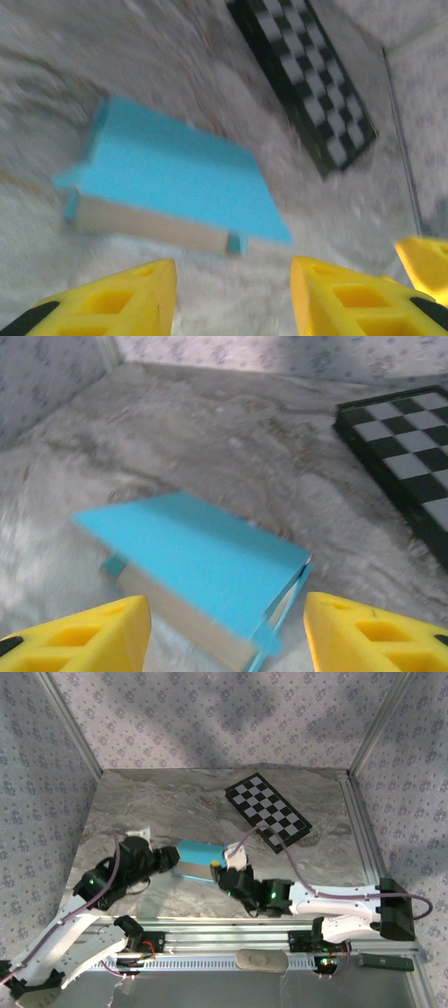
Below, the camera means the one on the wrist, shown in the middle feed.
| end effector proximity winner the checkerboard at (406, 448) vs the paper box at (202, 553) | The paper box. |
